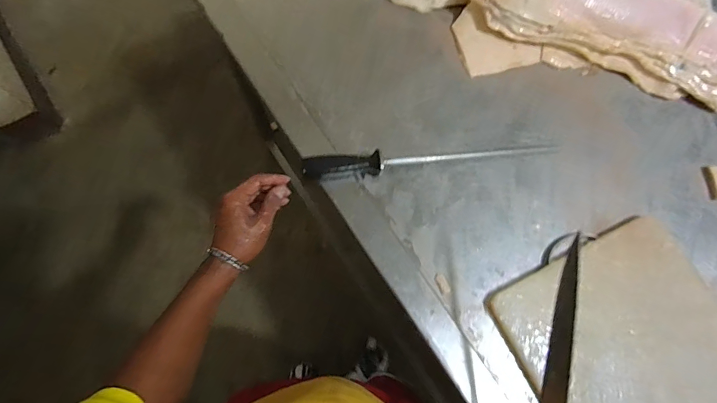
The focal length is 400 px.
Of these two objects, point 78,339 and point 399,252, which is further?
point 78,339

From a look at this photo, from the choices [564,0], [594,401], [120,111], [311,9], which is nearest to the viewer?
[594,401]

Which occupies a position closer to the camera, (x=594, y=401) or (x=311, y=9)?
(x=594, y=401)

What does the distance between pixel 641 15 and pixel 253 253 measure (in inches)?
27.54

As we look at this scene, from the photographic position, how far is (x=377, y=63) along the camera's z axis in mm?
684

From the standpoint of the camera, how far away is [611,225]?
0.612m

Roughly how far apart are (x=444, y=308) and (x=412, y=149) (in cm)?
24.5

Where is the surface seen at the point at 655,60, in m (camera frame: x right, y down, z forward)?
(0.487, -0.231, 0.663)

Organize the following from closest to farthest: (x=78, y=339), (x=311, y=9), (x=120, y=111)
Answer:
(x=311, y=9) → (x=78, y=339) → (x=120, y=111)

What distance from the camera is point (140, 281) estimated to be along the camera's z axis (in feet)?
4.315

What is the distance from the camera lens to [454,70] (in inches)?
26.69

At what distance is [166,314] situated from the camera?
446 millimetres

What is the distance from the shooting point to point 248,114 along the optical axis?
1.368 metres

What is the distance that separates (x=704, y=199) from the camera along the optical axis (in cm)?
63.8

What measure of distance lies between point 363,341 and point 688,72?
1011 millimetres

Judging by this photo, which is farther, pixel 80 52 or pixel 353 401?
pixel 80 52

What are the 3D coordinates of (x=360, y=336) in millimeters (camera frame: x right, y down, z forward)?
(7, 415, 1248)

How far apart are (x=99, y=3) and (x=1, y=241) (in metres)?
0.919

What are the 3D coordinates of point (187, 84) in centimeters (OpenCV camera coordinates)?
(-58.5, -40.0, 138.5)

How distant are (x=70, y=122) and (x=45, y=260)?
464 millimetres

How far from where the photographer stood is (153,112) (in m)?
1.475

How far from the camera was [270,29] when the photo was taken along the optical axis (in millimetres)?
690

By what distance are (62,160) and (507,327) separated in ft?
4.855
